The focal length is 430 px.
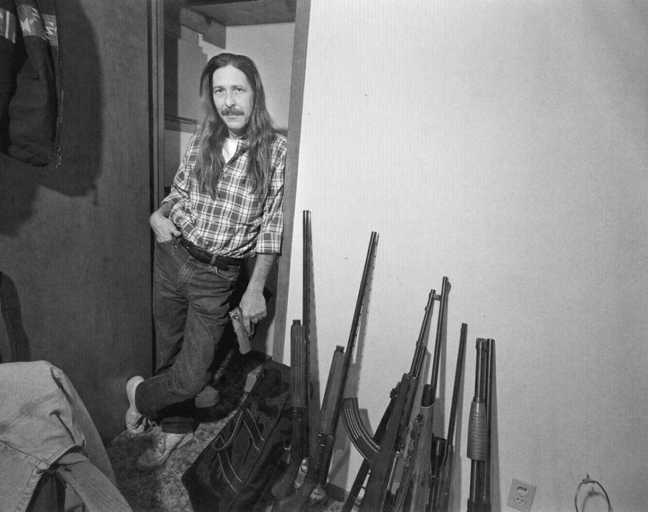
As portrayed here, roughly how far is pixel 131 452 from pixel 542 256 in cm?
153

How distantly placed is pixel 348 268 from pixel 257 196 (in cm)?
38

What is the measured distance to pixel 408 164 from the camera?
1.22 meters

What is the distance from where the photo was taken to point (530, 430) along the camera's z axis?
116 cm

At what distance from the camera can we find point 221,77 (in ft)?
4.59

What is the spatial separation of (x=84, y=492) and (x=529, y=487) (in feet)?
3.55

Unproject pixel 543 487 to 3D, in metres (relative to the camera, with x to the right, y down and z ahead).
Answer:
(0.59, 0.62, 1.16)

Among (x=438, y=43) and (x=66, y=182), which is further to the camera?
(x=66, y=182)

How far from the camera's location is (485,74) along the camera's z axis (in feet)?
3.59

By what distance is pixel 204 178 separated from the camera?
1.43 metres

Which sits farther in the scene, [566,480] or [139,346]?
[139,346]

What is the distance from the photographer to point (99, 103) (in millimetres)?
1396

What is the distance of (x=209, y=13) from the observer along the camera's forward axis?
57.9 inches

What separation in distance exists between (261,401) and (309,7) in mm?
1216

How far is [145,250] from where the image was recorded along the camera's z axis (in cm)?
165

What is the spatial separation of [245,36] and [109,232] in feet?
2.64

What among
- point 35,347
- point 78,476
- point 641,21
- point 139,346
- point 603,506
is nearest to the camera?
point 78,476

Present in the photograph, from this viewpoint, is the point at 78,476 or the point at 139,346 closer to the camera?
the point at 78,476

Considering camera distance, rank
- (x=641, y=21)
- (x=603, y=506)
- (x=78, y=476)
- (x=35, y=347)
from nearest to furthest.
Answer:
(x=78, y=476) → (x=641, y=21) → (x=603, y=506) → (x=35, y=347)

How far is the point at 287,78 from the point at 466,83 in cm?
58

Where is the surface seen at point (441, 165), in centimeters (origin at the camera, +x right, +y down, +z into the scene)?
(32, -24, 117)

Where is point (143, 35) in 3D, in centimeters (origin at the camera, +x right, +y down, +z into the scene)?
(-63, -76, 150)

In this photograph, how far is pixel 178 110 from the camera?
1.61m
